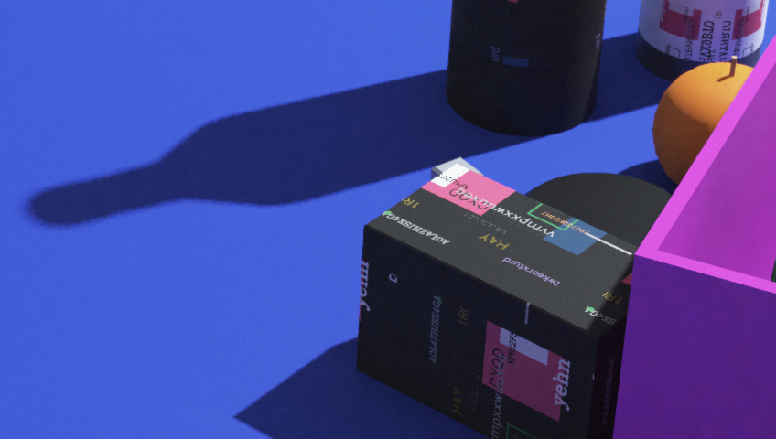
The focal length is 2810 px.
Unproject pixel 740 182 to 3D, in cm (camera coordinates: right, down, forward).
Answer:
(14.1, -1.5, 112.0)

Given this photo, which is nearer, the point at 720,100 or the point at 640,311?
the point at 640,311

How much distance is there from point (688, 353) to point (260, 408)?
0.799ft

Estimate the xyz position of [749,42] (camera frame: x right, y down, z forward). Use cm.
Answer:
(18.4, -9.0, 142.8)

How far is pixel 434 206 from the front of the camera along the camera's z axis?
46.92 inches

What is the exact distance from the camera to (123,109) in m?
1.389

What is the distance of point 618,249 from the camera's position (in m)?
1.172

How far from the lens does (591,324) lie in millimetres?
1127

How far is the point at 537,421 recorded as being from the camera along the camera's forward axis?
1.162 m

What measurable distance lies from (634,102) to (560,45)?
0.075 metres

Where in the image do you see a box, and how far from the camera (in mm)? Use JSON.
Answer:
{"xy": [495, 310], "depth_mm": 1150}

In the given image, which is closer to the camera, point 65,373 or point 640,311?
point 640,311

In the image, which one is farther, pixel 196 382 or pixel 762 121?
pixel 196 382

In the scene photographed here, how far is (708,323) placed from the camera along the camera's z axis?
1.008 metres

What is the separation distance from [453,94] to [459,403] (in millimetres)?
254

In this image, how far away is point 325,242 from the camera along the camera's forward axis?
4.268 feet

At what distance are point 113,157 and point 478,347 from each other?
0.265 m

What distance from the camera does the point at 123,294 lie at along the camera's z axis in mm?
1259
